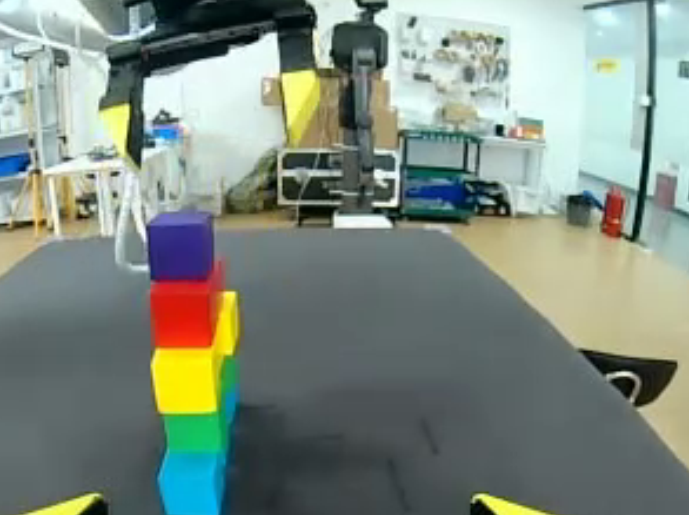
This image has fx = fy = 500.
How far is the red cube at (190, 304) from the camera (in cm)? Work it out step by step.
Actual size ≈ 3.4 cm
Edges: (151, 304), (219, 304)
Size in pixels = 219 - 151 = 68 px
Distance = focal length * actual size / size in pixels = 500 * 3.4 / 68 = 25.0 cm
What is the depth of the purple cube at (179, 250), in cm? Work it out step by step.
Actual size ≈ 3.3 cm
Edges: (179, 212), (179, 281)
Size in pixels = 281 - 212 = 69 px
Distance = focal length * actual size / size in pixels = 500 * 3.3 / 69 = 23.9 cm
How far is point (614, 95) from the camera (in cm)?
376.6
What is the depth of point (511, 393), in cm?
36.7
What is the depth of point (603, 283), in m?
2.771
